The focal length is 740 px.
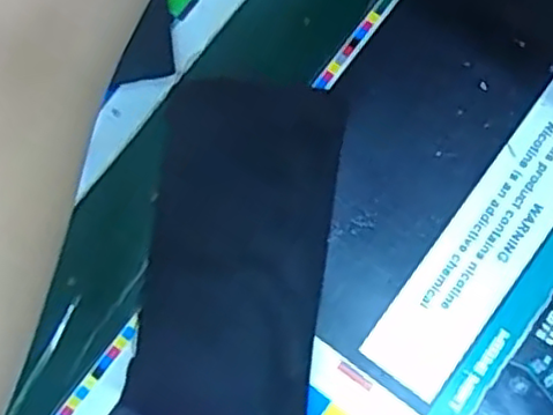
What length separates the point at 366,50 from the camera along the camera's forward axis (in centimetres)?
37.7

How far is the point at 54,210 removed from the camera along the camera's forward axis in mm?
296

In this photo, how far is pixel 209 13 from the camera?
0.39 metres

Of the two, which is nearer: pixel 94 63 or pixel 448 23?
pixel 94 63

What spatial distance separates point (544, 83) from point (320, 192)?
0.408 feet

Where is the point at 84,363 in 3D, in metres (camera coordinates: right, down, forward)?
(-0.091, 0.074, 0.358)

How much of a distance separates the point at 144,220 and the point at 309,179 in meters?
0.08

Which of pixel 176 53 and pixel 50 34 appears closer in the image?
pixel 50 34

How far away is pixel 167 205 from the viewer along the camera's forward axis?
0.37 m

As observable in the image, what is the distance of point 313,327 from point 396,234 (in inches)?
2.39

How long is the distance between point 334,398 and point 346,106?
0.468ft

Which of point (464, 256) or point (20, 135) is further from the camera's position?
point (464, 256)

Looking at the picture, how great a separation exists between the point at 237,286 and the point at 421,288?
0.09 metres

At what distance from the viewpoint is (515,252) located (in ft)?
1.17

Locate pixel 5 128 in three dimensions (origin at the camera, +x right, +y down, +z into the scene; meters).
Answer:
(-0.096, -0.028, 0.267)

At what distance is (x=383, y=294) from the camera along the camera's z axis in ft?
1.17

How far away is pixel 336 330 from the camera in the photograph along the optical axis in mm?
353

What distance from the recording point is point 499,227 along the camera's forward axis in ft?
1.17

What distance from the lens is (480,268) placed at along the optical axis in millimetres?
355

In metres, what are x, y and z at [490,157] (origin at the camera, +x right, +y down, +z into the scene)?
(0.105, -0.024, 0.361)

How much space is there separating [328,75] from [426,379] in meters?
0.16
